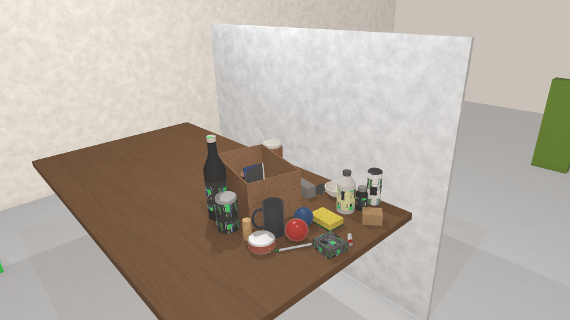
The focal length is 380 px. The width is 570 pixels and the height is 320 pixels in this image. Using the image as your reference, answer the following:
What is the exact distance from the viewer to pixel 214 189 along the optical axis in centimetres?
128.0

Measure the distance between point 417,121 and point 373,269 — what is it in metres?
0.822

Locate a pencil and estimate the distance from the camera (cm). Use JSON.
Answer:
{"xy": [293, 247], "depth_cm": 116.8}

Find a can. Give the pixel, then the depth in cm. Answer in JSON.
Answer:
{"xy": [374, 186], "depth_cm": 136.0}

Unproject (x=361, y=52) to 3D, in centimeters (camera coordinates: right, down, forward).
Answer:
(31.9, -45.3, 160.1)

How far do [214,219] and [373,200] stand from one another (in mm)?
575

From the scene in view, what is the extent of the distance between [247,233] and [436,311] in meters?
1.150

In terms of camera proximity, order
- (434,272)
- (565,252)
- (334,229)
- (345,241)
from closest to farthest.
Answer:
(345,241) → (334,229) → (434,272) → (565,252)

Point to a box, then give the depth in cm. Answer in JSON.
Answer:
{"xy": [372, 216], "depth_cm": 126.4}

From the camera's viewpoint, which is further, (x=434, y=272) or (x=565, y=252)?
(x=565, y=252)

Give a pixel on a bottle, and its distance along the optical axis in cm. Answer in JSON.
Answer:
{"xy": [214, 175], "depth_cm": 126.0}

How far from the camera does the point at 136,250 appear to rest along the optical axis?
1.186 meters

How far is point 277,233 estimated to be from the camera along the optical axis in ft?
3.999

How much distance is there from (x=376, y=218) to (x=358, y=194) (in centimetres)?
11.9

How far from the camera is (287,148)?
2141 mm

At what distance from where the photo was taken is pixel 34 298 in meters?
1.966

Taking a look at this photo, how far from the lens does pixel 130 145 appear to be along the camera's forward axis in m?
2.047

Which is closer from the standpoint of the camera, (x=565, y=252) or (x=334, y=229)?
(x=334, y=229)

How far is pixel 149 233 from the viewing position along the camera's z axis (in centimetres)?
126.8

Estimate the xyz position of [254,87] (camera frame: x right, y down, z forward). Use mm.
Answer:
(-178, -421, 2206)

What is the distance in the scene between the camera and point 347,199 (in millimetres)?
1324
